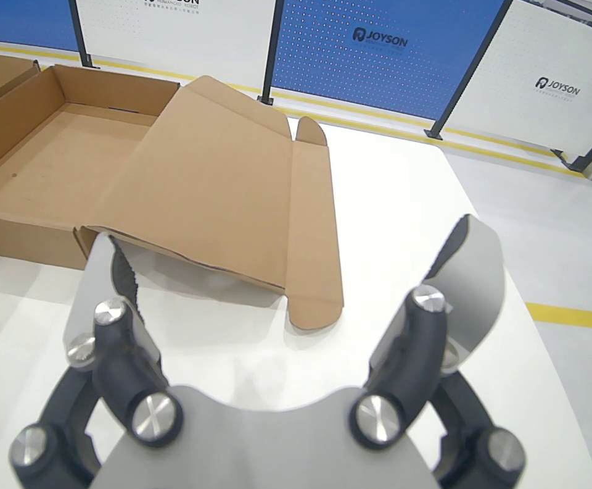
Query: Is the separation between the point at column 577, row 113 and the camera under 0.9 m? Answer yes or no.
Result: no
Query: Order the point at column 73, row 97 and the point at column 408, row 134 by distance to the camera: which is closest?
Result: the point at column 73, row 97
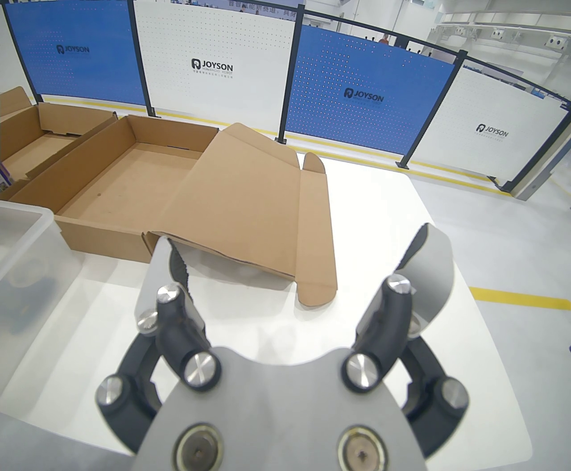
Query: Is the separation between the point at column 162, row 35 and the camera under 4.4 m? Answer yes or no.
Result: yes
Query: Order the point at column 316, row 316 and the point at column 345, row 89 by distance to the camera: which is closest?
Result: the point at column 316, row 316
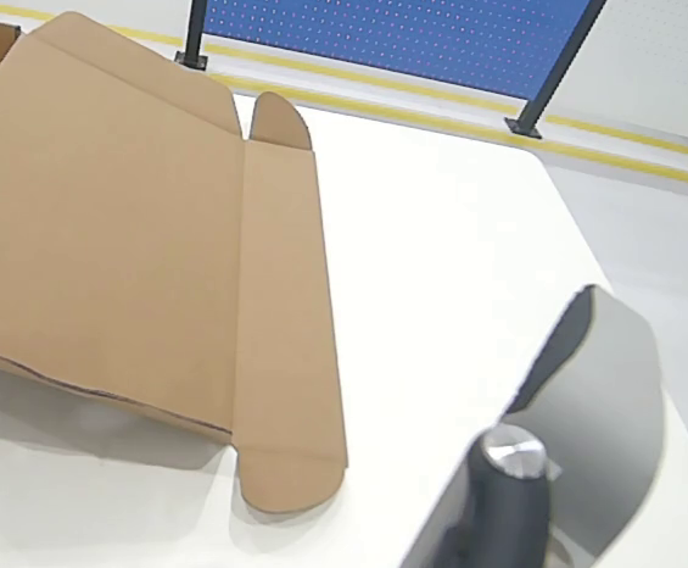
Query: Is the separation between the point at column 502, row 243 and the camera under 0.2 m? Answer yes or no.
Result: no
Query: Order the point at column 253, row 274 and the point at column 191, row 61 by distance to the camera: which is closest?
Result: the point at column 253, row 274
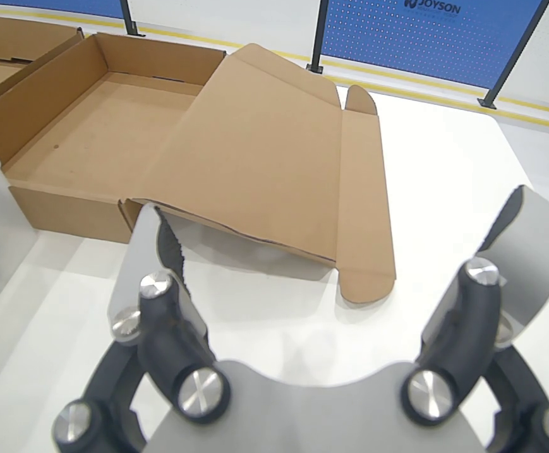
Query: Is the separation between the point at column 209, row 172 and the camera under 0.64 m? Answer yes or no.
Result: yes
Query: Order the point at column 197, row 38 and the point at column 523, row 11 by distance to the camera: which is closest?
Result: the point at column 523, row 11
